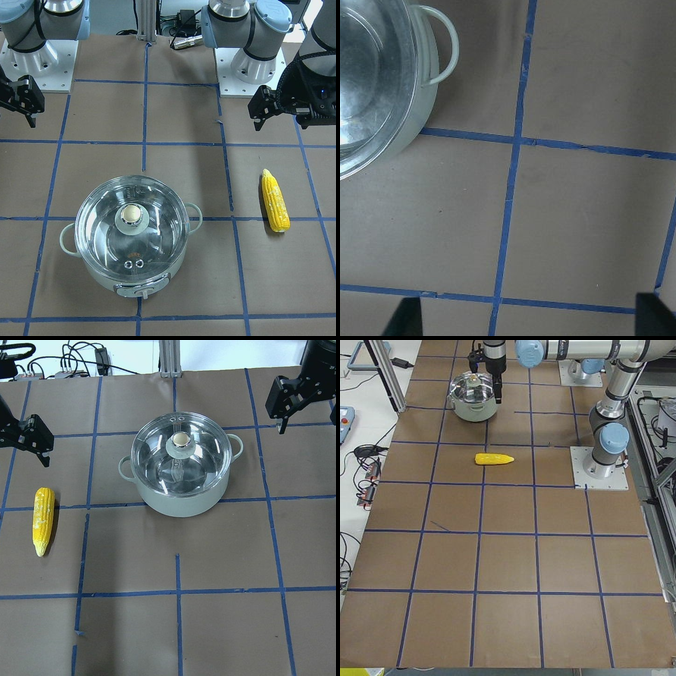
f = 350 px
L/R offset from the jaws to the lid @ (340, 91)	0.18 metres to the left
TCP to the lid @ (340, 91) along tool axis	0.22 metres
wrist-cam vertical offset from the tool axis to the lid @ (340, 91)	0.12 metres up
